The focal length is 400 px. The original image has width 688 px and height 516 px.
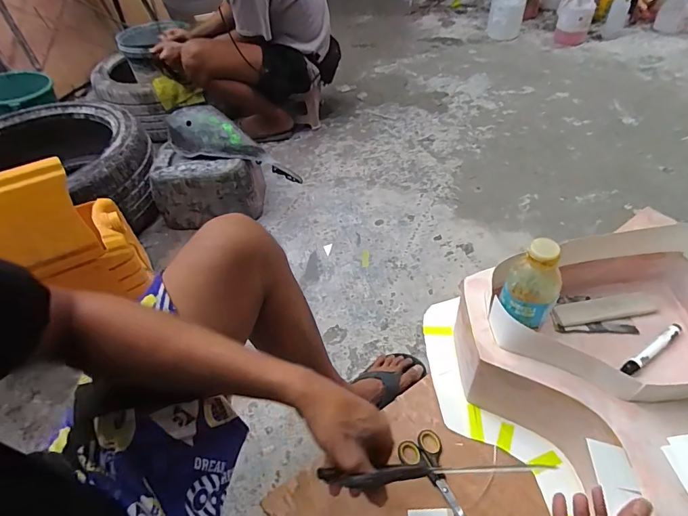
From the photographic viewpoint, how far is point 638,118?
5.271ft

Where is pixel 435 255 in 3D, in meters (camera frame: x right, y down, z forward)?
(0.262, -0.007, 1.155)

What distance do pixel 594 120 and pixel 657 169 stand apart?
0.363 metres

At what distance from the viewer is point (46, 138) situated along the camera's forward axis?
141.1 centimetres

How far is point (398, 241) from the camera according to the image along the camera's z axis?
1205 millimetres

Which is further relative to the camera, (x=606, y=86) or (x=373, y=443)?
(x=606, y=86)

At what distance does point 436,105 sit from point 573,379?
163.4cm

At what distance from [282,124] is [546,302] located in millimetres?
1431

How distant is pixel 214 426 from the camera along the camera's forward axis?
1.614 feet

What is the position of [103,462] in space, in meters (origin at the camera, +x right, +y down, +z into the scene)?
(-0.251, 0.213, 0.421)

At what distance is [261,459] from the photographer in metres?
0.802

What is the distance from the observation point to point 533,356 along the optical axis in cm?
50.6

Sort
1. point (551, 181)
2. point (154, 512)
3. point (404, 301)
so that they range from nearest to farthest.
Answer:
point (154, 512)
point (404, 301)
point (551, 181)

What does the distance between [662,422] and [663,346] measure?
0.184m

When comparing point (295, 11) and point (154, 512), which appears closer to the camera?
point (154, 512)

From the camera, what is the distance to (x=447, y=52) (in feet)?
7.373

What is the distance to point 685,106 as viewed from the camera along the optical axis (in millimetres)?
1616

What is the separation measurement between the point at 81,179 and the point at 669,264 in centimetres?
134.1

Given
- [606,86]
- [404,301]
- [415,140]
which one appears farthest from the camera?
[606,86]

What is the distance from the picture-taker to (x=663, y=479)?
41.3 centimetres

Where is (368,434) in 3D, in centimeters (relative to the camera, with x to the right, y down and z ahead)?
(2.4, 17.1, 39.1)

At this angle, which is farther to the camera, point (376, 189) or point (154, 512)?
point (376, 189)

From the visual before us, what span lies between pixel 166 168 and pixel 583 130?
5.068 feet
